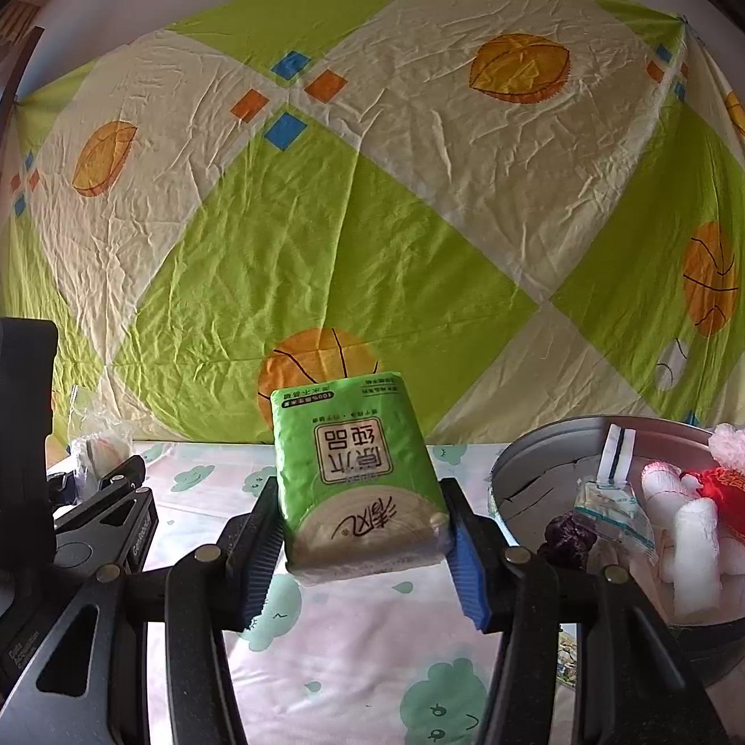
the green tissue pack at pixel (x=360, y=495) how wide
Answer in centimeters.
around 4.7 centimeters
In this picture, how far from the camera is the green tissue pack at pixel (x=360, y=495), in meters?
around 0.098 meters
